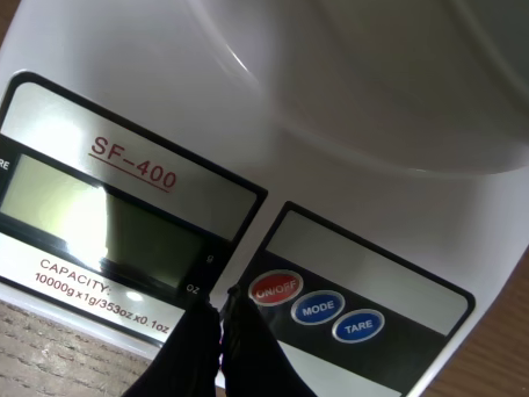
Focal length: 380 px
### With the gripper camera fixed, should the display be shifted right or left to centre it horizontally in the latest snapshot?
right

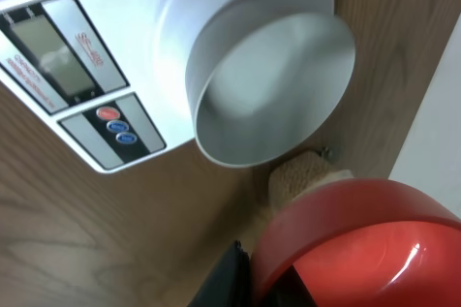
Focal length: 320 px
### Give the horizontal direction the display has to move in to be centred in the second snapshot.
right

